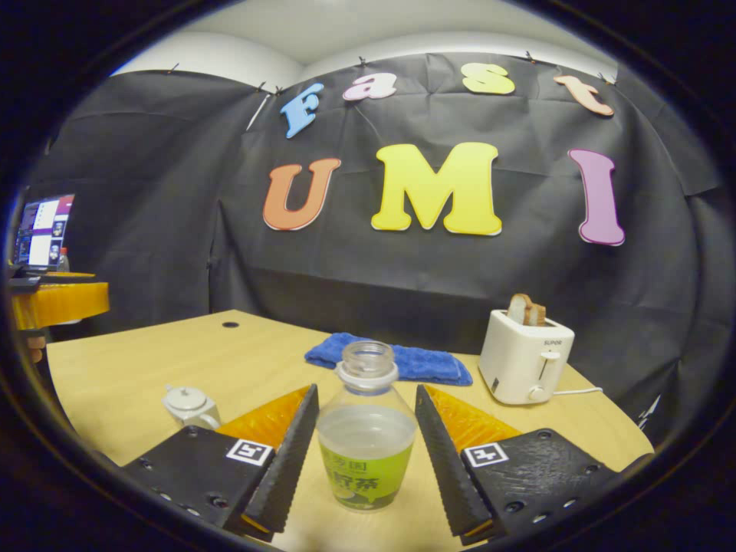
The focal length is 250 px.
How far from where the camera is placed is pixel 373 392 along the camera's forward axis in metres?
0.10

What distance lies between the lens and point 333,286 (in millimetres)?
753

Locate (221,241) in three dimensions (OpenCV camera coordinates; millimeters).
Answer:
(-676, -187, 986)

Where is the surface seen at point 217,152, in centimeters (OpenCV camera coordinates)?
(-78.2, -73.3, 94.1)

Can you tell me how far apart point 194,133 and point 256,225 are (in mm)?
743

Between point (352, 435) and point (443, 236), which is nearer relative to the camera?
point (352, 435)

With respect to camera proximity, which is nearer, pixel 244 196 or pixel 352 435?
pixel 352 435

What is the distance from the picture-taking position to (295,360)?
0.52 meters

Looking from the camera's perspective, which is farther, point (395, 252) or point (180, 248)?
point (180, 248)

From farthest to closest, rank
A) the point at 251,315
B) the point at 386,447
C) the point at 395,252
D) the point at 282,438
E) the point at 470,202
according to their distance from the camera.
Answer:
the point at 251,315 → the point at 395,252 → the point at 470,202 → the point at 386,447 → the point at 282,438

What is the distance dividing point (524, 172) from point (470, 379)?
1.959 ft

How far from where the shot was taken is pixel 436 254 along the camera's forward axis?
62.7cm

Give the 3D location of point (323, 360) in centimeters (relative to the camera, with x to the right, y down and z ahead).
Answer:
(-10.1, 21.4, 51.5)

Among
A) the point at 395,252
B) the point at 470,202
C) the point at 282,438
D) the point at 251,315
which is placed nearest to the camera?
the point at 282,438

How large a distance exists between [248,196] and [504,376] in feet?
3.73

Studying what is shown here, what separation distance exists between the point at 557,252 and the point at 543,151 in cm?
32.7

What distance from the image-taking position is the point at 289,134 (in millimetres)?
904

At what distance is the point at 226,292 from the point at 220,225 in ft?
1.20

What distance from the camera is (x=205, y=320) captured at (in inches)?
29.56

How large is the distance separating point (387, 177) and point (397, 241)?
0.23 meters

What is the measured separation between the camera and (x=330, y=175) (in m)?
0.79

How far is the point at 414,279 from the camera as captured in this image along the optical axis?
65.1 cm

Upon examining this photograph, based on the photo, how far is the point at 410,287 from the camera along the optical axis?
0.65m
